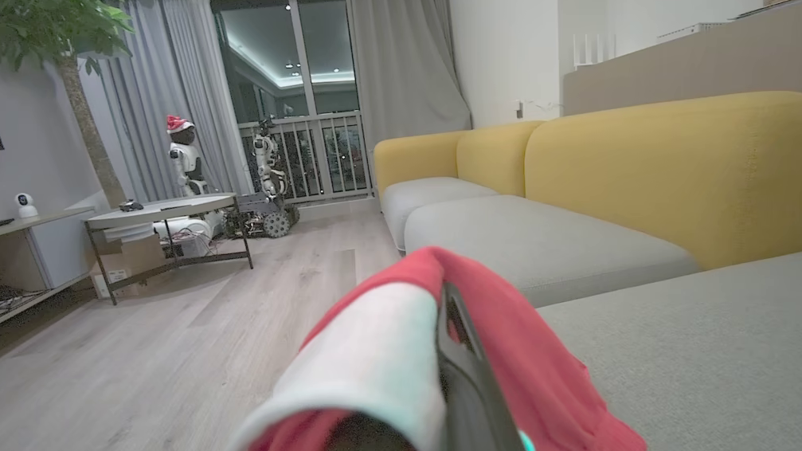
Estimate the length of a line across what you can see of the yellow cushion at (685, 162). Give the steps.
Actual span ≈ 42.3 cm
Opposite edges: (678, 102), (697, 261)
Apparent span = √((697 - 678)² + (261 - 102)²) = 160 px
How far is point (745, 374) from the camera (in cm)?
45.1
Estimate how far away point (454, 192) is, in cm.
211.3
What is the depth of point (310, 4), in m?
3.97
